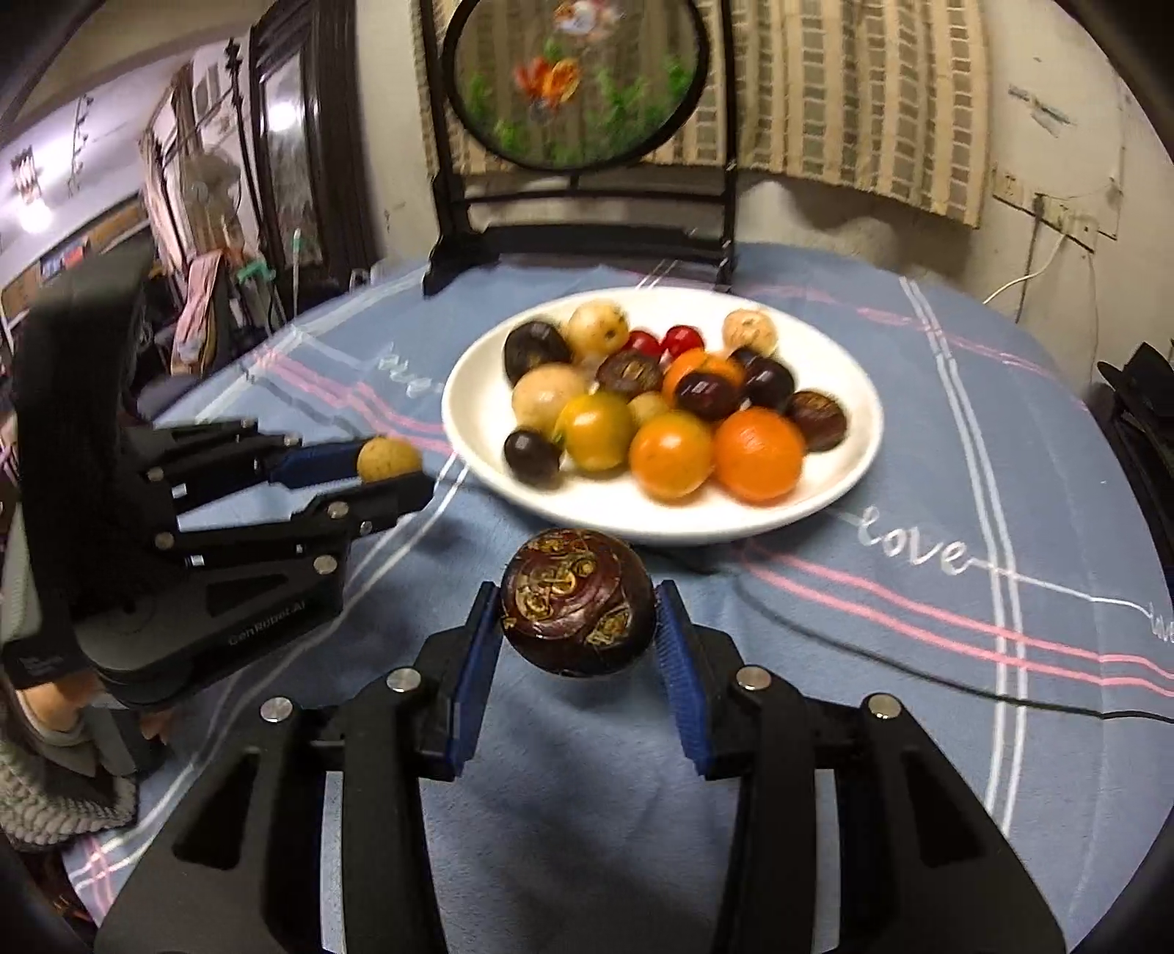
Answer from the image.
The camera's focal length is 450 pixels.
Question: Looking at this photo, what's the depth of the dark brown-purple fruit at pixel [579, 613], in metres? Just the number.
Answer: 0.104

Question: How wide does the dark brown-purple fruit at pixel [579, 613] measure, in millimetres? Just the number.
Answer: 39

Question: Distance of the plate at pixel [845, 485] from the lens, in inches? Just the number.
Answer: 6.7

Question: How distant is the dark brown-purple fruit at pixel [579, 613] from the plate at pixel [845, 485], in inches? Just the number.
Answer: 5.3

